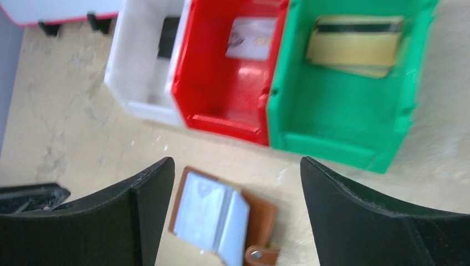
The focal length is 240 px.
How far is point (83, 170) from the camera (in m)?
0.452
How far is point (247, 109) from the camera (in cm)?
32.7
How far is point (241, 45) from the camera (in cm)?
33.2
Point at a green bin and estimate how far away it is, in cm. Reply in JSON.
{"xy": [340, 118], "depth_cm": 28.4}
